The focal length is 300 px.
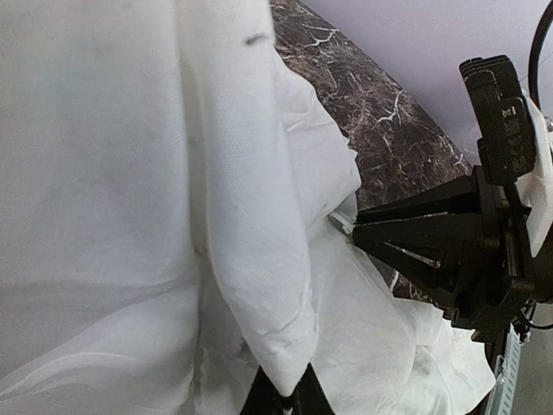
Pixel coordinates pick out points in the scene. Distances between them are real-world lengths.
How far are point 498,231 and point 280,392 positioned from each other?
0.128 metres

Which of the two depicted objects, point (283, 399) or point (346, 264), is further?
point (346, 264)

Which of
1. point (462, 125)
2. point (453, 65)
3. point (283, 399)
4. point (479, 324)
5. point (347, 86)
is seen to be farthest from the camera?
point (462, 125)

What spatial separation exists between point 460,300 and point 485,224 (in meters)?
0.050

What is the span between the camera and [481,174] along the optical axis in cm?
14.7

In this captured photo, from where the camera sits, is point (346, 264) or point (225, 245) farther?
point (346, 264)

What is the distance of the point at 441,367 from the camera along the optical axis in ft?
0.633

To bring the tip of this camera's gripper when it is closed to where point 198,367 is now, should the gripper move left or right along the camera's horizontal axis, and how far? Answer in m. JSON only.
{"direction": "left", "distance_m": 0.033}

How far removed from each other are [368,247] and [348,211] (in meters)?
0.026

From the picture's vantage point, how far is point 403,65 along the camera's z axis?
0.514 meters

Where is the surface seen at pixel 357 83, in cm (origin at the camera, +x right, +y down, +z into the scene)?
(12.7, -18.1, 40.0)

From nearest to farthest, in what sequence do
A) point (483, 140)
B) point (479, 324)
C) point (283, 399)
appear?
1. point (283, 399)
2. point (483, 140)
3. point (479, 324)

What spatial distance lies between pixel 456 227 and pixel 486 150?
4.5 centimetres

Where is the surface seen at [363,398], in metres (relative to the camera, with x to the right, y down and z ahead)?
(0.046, 0.097, 0.123)

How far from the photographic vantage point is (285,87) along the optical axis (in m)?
0.182

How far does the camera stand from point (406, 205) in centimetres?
16.4

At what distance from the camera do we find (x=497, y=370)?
0.791 feet

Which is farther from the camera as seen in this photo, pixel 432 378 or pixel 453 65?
pixel 453 65

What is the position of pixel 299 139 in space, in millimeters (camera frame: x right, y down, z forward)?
(17, -40, 173)

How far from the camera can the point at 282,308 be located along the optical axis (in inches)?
3.14

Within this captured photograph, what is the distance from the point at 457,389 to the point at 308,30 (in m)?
0.523

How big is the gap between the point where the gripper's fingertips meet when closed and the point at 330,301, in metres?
0.068

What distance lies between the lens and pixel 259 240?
0.079 m

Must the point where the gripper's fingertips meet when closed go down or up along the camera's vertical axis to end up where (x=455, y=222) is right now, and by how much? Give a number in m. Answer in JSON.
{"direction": "up", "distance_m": 0.046}

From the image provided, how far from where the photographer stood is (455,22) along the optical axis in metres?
0.404

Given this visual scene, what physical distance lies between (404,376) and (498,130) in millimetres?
136

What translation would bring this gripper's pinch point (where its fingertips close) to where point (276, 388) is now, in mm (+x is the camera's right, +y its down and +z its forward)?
(-1, -6, -24)
